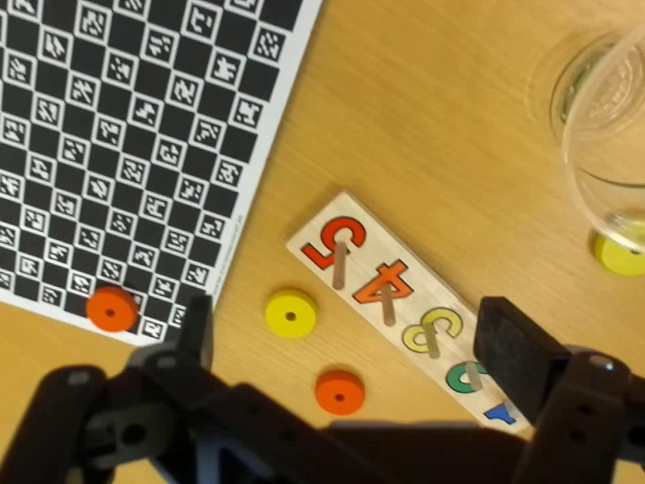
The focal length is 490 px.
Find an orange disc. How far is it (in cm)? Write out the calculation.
Location: (338, 392)
Edge pixels: (314, 388), (365, 395)
Span in pixels = √((365 - 314)² + (395 - 388)²) = 51 px
Actual span ≈ 3.7 cm
Depth = focal length · actual span / span in pixels = 490 · 3.7 / 51 = 35.5 cm
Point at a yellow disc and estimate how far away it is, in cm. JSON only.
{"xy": [290, 314], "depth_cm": 35.3}
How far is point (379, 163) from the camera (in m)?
0.30
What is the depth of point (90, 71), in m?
0.29
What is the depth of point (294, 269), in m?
0.34
